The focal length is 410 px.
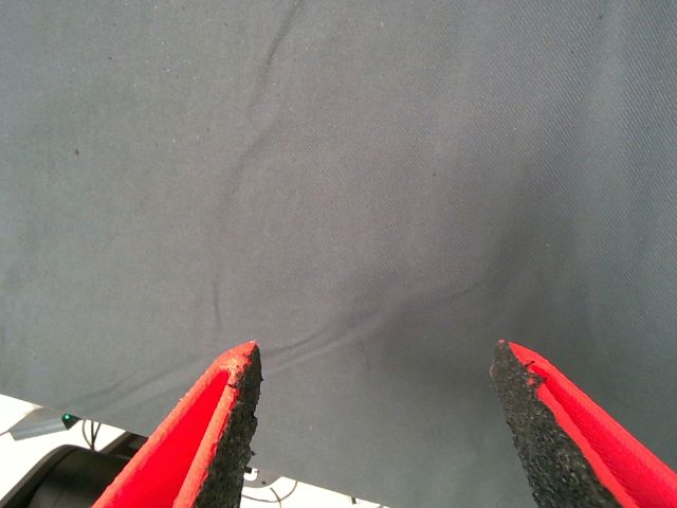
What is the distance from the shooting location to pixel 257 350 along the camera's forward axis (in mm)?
91

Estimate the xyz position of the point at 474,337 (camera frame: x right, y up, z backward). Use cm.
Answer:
(6.2, -3.5, -19.1)

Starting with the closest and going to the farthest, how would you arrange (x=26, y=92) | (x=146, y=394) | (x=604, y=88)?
(x=604, y=88) → (x=26, y=92) → (x=146, y=394)

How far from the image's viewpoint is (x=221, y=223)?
0.190 metres

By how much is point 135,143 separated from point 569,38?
185 mm

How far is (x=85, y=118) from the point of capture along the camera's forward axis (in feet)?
0.601

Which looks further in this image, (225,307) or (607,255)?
(225,307)

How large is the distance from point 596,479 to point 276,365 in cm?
16.4

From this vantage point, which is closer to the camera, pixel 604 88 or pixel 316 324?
pixel 604 88

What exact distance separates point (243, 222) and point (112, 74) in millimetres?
85

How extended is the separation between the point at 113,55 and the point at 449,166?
152 millimetres

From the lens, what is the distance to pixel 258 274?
0.195m

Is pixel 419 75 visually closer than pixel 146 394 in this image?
Yes

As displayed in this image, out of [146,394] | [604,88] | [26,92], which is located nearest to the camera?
[604,88]

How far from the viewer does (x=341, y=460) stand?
0.722ft

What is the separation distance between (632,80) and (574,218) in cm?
5.5

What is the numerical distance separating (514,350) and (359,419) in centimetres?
13.9

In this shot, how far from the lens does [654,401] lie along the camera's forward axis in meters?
0.188

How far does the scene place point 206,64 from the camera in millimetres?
171

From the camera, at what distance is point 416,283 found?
0.187m

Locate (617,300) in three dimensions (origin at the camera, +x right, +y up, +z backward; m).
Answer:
(0.121, -0.017, -0.178)

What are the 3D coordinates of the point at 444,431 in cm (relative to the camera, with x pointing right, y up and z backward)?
(5.3, -8.6, -20.7)

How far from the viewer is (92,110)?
0.182m
